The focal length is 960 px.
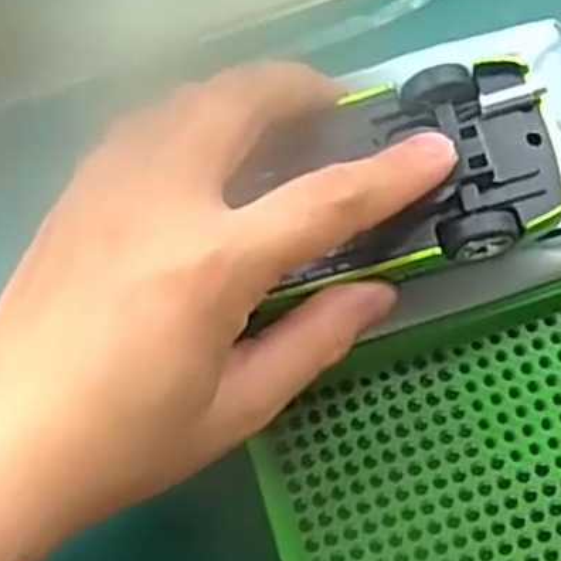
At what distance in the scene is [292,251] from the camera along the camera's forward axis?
9.03 inches

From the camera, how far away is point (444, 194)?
259mm

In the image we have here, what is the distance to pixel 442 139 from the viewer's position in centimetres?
25.7

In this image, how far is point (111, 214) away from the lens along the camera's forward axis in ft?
0.766

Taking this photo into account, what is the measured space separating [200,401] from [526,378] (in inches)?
4.34

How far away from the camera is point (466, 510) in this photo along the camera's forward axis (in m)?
0.279

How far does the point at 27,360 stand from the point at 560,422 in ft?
0.508

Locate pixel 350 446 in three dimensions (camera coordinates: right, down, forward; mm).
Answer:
(21, 51, 288)

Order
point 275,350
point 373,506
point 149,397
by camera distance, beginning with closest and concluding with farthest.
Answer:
point 149,397 → point 275,350 → point 373,506

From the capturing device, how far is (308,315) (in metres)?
0.254

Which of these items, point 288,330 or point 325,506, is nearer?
point 288,330

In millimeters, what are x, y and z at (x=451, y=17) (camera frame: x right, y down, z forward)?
(60, -92, 335)

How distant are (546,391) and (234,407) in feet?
0.340

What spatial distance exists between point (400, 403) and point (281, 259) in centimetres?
8.3

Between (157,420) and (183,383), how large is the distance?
1.0cm

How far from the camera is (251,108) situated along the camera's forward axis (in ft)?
0.812

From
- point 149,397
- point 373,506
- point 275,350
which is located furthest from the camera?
point 373,506

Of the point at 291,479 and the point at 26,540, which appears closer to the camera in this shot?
the point at 26,540

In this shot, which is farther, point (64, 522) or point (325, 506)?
point (325, 506)

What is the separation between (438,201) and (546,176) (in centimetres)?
3.1

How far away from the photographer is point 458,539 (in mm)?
277

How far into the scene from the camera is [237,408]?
239 millimetres

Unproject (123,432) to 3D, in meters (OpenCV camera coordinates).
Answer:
(-0.036, 0.035, 0.223)
